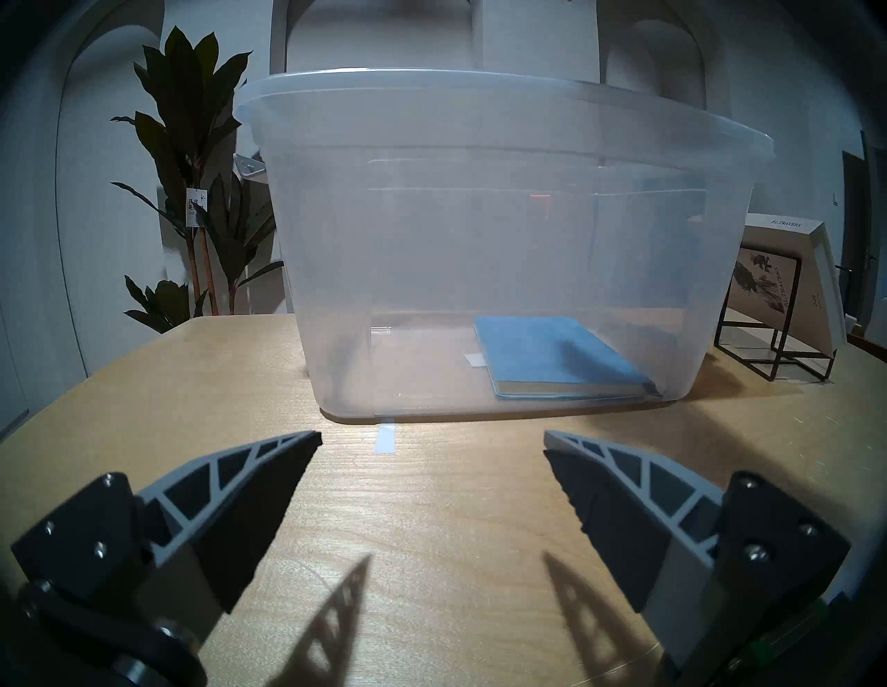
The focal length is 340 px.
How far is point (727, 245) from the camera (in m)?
0.225
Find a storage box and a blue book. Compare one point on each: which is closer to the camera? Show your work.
Storage box: pixel (480, 192), depth ≈ 19.9 cm
Blue book: pixel (557, 357), depth ≈ 25.1 cm
Compare the depths: 19.9 < 25.1
Closer to the camera: storage box
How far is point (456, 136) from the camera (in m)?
0.182
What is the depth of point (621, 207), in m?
0.208
